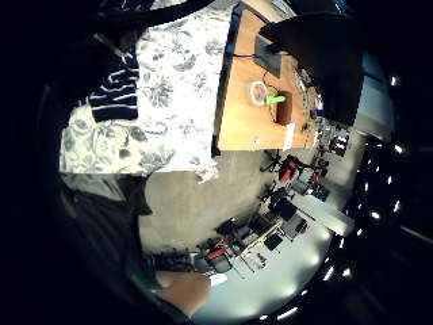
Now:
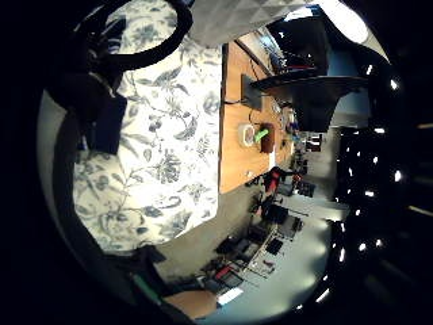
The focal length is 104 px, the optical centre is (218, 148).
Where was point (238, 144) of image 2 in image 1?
[247, 100]
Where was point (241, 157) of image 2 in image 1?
[249, 117]
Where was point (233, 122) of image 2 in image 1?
[242, 77]
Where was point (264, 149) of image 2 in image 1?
[279, 119]
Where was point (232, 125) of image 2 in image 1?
[240, 79]
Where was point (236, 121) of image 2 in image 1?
[246, 76]
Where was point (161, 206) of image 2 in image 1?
[147, 130]
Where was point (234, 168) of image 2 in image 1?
[240, 127]
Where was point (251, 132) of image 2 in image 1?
[262, 90]
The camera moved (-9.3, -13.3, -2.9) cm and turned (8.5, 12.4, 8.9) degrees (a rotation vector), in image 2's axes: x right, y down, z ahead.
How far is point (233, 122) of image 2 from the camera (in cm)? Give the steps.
Match in image 1: (242, 77)
Lens distortion: too large to triangulate
Depth ≈ 44.2 cm
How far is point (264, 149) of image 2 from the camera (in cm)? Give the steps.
Match in image 1: (279, 119)
Lens distortion: too large to triangulate
Depth ≈ 59.6 cm
